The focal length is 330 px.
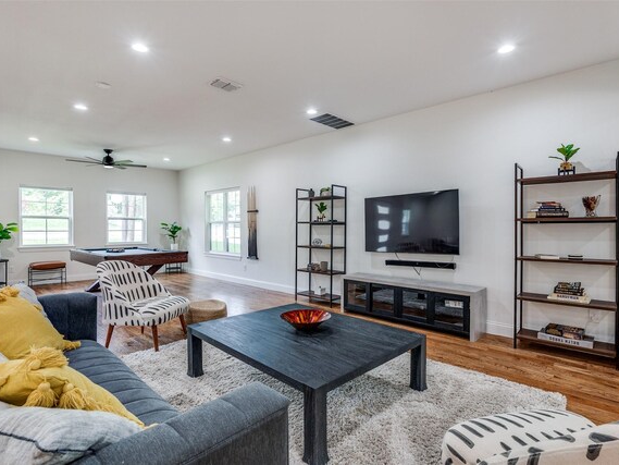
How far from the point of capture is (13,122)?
4.89m

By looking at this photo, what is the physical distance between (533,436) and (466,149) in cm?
333

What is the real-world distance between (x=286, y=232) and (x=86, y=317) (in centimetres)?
387

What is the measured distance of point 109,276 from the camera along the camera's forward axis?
3.31 meters

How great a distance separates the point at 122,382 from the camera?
5.48ft

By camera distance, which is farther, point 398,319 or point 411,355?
point 398,319

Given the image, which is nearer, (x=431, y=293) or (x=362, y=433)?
(x=362, y=433)

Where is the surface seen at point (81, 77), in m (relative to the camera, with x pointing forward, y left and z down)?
(3.45, 2.29, -1.55)

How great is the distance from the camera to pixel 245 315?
2902 mm

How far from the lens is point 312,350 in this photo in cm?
213

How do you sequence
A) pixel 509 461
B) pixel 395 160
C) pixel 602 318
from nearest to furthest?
pixel 509 461 → pixel 602 318 → pixel 395 160

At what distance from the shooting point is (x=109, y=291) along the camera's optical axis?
3109mm

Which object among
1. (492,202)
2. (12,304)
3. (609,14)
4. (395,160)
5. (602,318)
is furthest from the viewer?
(395,160)

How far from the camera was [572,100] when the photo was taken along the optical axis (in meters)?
3.16

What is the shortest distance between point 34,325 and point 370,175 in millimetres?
4005

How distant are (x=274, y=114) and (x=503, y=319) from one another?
3732mm

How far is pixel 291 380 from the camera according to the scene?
1.76m

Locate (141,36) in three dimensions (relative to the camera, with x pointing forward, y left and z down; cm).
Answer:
(270, 132, -155)

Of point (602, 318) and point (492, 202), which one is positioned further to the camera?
point (492, 202)

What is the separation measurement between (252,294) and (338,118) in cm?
323

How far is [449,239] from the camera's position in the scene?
3.87 meters

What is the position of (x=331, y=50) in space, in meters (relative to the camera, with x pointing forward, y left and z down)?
(2.88, -0.19, -1.56)

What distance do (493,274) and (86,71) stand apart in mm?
4671
